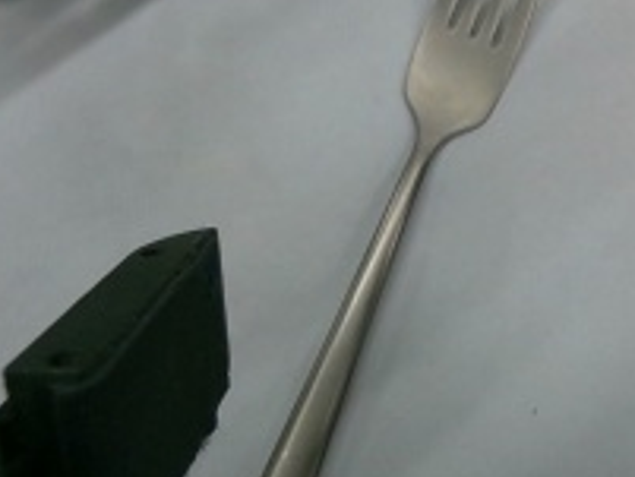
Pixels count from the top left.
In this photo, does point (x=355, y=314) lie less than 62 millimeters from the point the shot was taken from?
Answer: Nope.
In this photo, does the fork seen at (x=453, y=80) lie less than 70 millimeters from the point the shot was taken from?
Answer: Nope.
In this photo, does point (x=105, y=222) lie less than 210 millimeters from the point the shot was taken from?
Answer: Yep.
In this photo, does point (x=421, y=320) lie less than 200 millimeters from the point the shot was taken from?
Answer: Yep.
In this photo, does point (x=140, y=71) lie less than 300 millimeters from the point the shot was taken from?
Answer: Yep.
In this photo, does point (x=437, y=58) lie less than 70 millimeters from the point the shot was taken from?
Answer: Nope.
